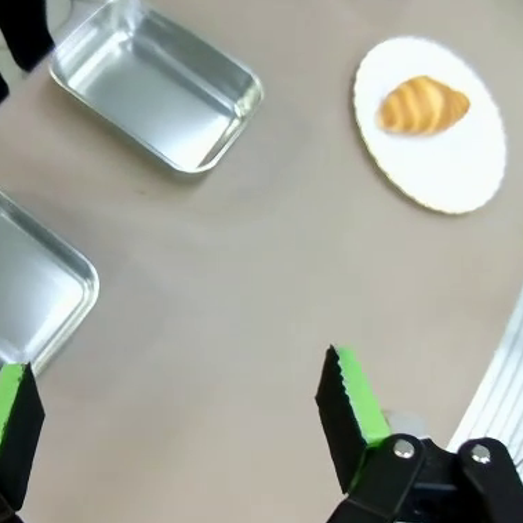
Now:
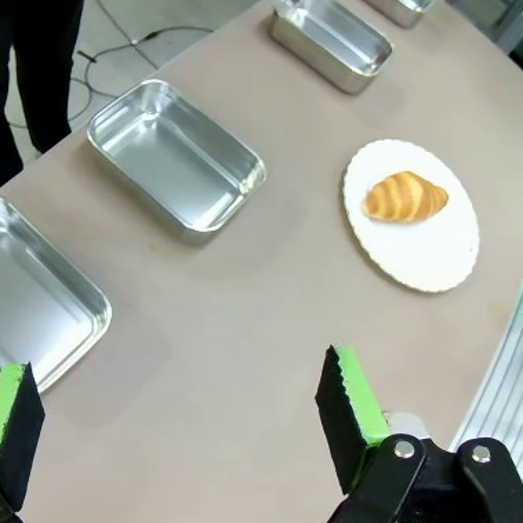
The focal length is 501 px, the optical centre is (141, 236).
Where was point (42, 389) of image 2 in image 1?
[37, 373]
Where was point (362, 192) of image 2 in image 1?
[375, 102]
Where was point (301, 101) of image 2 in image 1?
[297, 0]
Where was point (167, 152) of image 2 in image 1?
[149, 75]
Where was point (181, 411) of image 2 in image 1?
[189, 373]
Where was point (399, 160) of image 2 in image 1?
[413, 63]
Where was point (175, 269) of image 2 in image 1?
[169, 213]
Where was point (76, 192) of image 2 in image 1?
[48, 137]
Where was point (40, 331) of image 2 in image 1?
[27, 302]
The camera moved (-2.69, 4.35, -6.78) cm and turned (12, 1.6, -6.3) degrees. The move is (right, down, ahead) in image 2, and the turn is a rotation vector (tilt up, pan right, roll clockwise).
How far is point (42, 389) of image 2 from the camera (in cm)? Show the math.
In image 1: (37, 373)
Lens distortion: too large to triangulate
Depth by eye ≈ 44.5 cm
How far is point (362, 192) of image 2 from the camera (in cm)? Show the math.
In image 1: (375, 102)
Lens distortion: too large to triangulate
Depth by eye ≈ 59.9 cm
